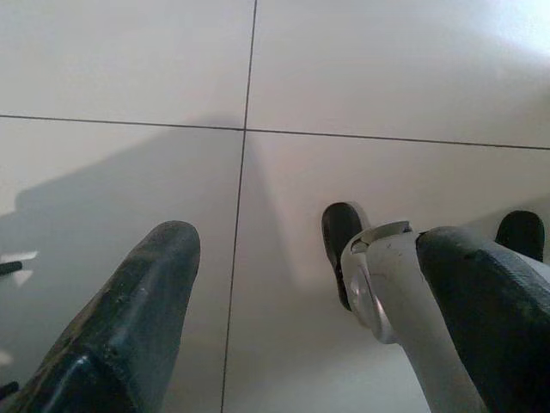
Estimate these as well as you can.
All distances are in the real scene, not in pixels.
<question>Can you estimate how far the point at 498,354 is from the point at 9,174? Round it. Say it as you would aloud.</question>
<answer>Seventy-nine centimetres</answer>
<question>Can you estimate how far the point at 491,31 is from the point at 352,83? Round it. Say it as you would aloud.</question>
<answer>Twenty-five centimetres</answer>
<question>Can you estimate how far the point at 253,40 is from the point at 78,317? Round it. Say it as you would aloud.</question>
<answer>Sixty-one centimetres</answer>
<question>does the camera sit more than 30 centimetres from the point at 9,174
True or false?</question>
<answer>True</answer>
<question>The point at 491,31 and the point at 498,354: which one is nearer to the camera?</question>
<answer>The point at 498,354</answer>
<question>How far back from the lens is the point at 269,46? Round it. Say it as you would aloud.</question>
<answer>Fifty-nine centimetres</answer>
<question>the depth at the point at 352,83? Round it. Say it as you would aloud.</question>
<answer>Fifty-nine centimetres</answer>
<question>Estimate depth: the point at 78,317. Round it. Say it as you would aloud.</question>
<answer>Six centimetres</answer>
